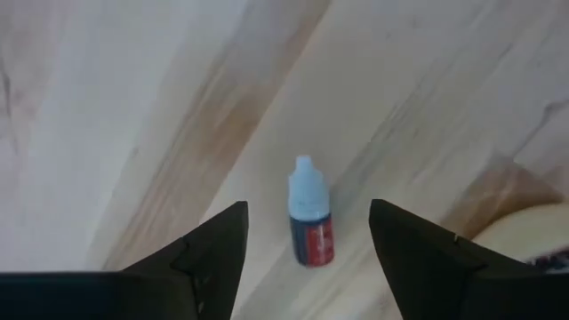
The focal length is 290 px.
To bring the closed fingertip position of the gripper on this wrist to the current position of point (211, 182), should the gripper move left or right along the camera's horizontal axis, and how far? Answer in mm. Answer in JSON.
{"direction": "left", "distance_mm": 45}

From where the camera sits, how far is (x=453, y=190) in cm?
12.8

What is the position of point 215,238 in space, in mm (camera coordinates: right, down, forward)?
(-18, 19, 72)

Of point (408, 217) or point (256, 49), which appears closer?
point (408, 217)

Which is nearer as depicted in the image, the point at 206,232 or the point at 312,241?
the point at 206,232

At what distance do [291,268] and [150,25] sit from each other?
12.7 centimetres

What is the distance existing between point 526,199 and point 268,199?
116 mm

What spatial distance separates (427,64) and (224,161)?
9.3 centimetres

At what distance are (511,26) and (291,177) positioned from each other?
0.102 meters

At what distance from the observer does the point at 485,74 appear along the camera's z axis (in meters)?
0.111

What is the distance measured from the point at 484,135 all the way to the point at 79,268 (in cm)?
21.2

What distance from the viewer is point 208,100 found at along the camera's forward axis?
0.397ft

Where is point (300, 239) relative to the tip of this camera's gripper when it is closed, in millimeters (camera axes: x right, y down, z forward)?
(-4, 14, 15)

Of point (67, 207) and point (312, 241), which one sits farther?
point (67, 207)

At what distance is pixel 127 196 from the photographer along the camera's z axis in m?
0.139

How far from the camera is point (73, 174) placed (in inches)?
5.38

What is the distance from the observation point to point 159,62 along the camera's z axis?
0.383 feet

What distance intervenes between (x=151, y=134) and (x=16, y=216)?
9.1cm

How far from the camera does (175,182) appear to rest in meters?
0.135

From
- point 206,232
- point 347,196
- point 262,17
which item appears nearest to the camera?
point 206,232

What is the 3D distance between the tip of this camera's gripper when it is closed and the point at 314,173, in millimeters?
21

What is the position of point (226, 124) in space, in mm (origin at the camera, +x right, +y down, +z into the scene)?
(-26, -16, 124)

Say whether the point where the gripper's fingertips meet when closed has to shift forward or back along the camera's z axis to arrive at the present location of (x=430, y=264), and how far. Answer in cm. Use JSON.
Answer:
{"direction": "back", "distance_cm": 3.9}

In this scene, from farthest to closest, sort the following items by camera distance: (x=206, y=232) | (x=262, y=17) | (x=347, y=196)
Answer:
(x=347, y=196) > (x=262, y=17) > (x=206, y=232)

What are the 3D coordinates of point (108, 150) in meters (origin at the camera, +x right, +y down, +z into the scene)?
(-0.082, -0.006, 0.131)

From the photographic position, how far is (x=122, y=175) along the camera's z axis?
135mm

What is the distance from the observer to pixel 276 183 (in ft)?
0.433
